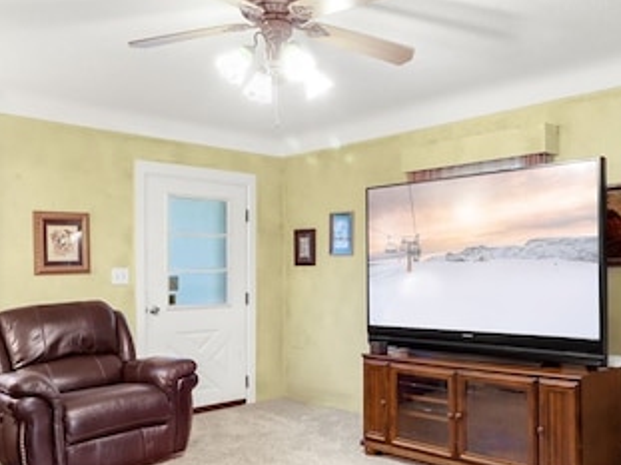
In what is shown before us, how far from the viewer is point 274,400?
600 centimetres

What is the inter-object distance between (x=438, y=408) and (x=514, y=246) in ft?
3.55

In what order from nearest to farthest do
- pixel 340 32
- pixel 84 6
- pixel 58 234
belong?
pixel 340 32, pixel 84 6, pixel 58 234

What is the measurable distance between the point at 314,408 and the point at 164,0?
142 inches

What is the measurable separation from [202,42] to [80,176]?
187cm

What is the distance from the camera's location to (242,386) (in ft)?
19.3

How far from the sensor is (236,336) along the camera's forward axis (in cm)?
590

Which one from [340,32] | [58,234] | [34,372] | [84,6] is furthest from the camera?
[58,234]

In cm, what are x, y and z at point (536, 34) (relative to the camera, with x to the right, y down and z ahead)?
(119, -103, 340)

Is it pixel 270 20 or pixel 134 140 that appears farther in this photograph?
pixel 134 140

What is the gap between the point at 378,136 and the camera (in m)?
5.33

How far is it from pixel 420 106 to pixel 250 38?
169 centimetres

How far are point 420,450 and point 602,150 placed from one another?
2.16 m

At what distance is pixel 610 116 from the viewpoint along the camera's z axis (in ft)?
12.5

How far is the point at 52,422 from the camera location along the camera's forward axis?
3.76 meters

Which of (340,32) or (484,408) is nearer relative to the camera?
(340,32)

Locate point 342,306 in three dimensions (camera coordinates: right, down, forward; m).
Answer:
(0.29, 0.65, 5.58)

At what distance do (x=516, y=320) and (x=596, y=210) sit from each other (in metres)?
0.77

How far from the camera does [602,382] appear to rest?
3214 mm

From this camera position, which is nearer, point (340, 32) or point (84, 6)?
point (340, 32)

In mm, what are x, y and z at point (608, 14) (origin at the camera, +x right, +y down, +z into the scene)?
(1447, -1051, 3100)

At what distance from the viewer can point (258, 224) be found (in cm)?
612

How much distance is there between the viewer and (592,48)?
11.7ft
